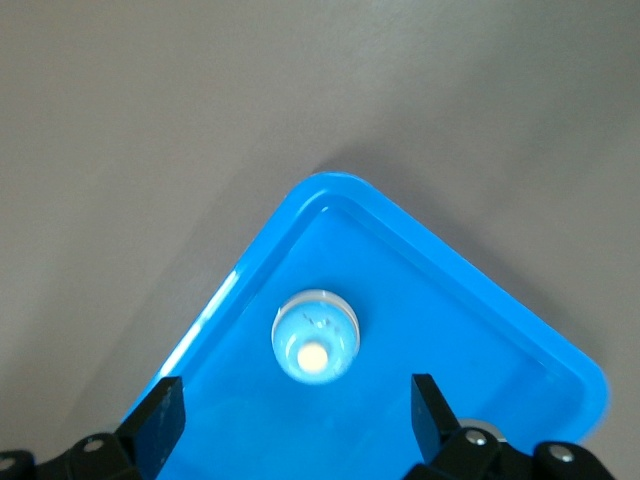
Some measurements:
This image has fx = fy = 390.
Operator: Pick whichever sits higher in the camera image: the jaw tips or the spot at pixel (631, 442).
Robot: the jaw tips
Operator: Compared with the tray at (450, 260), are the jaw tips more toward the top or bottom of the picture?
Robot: bottom
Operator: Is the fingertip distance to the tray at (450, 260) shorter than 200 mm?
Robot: yes
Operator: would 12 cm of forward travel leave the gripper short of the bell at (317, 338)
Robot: no
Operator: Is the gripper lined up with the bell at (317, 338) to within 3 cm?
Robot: yes
